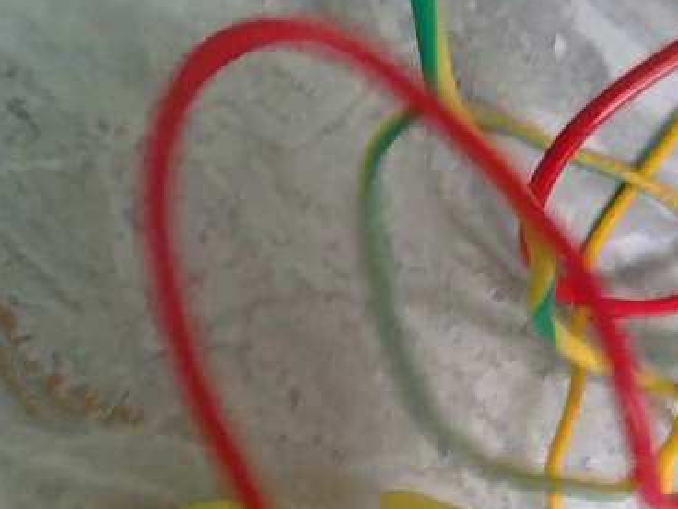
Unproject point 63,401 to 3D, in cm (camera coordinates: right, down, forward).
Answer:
(-3.1, 1.6, 7.9)

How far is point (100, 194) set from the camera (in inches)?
3.07

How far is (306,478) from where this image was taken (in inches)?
3.67

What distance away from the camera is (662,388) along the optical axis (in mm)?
116

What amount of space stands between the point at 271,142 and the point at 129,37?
2.0 centimetres

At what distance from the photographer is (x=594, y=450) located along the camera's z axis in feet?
0.37

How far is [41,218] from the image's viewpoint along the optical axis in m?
0.08

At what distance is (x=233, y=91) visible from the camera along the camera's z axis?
0.269 ft

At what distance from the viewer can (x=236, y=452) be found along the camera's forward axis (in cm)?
8.9

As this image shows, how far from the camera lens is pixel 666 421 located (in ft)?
0.39

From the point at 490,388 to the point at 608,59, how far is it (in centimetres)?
4.9

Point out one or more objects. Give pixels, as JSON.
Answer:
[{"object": "red cable", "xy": [174, 297]}]

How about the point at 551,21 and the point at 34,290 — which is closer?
the point at 34,290

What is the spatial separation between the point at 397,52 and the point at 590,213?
0.04m

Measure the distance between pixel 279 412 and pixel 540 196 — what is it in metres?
0.05

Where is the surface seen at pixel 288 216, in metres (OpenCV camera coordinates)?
(-0.006, -0.005, 0.087)

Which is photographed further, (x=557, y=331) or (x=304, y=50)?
(x=557, y=331)
